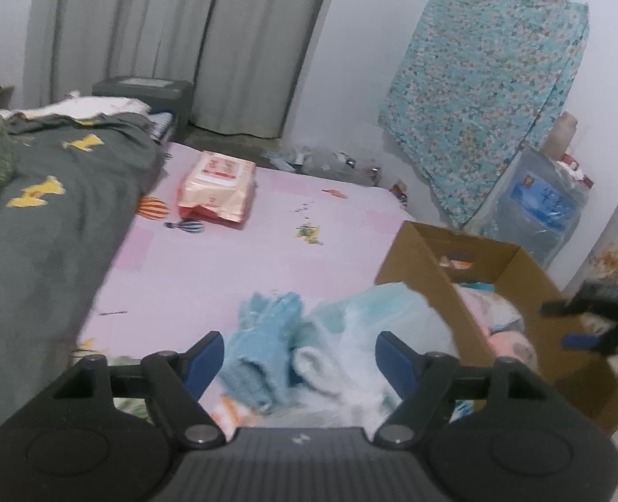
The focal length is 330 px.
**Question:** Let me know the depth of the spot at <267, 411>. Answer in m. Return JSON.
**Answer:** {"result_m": 0.25}

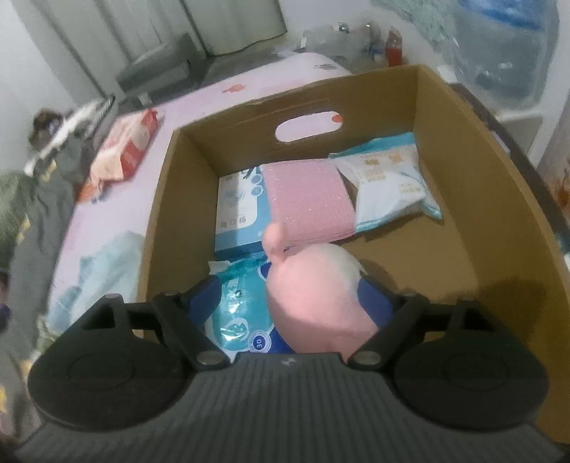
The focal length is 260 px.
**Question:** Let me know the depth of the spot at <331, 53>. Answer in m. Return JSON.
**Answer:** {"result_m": 1.42}

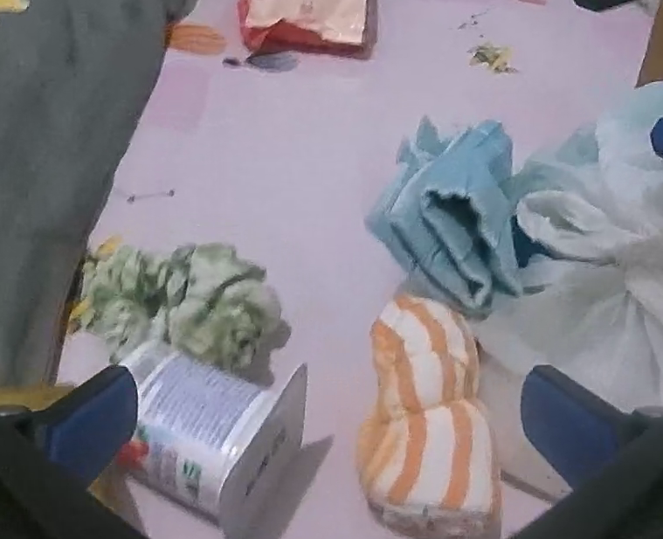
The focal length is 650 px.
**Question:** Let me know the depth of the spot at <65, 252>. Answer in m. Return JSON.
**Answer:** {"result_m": 0.30}

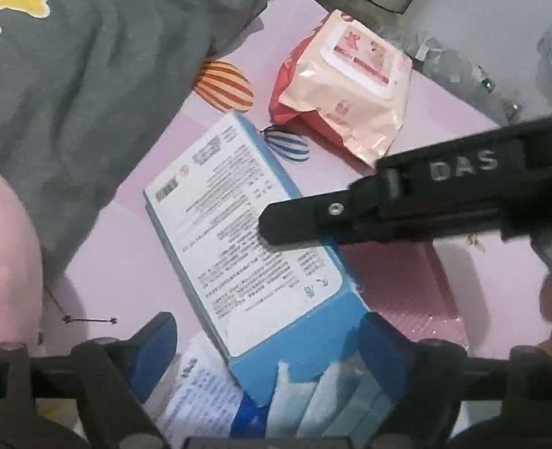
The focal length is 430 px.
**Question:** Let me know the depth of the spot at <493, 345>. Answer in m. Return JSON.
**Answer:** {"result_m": 0.31}

